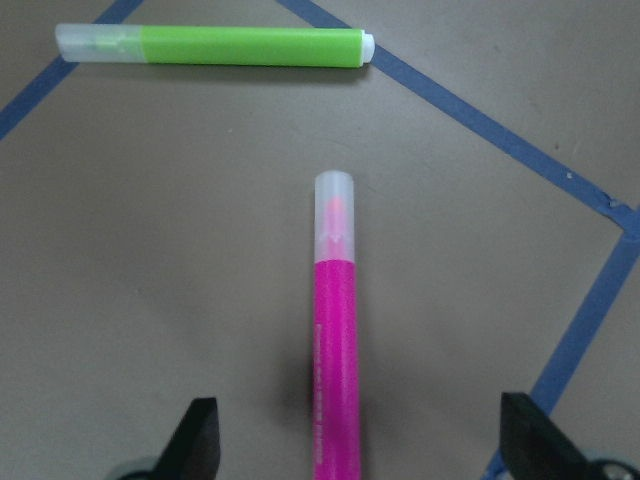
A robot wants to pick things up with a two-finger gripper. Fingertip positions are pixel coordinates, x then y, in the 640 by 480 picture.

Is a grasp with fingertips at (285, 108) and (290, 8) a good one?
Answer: Yes

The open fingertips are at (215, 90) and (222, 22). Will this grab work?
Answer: Yes

